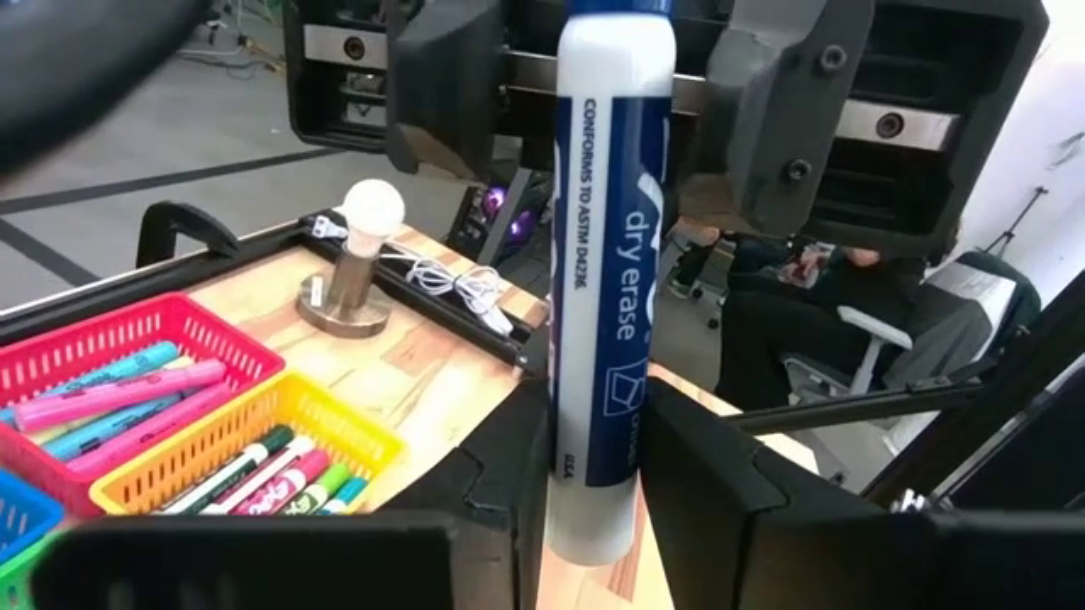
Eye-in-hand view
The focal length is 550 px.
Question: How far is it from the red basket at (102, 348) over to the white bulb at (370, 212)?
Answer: That's roughly 239 millimetres.

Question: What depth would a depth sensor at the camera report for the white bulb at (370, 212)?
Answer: That's 532 millimetres.

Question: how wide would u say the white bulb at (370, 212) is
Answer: Best guess: 74 millimetres.

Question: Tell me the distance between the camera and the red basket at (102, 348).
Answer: About 390 millimetres from the camera.

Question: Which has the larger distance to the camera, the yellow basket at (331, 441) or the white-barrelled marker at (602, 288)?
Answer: Looks like the yellow basket.

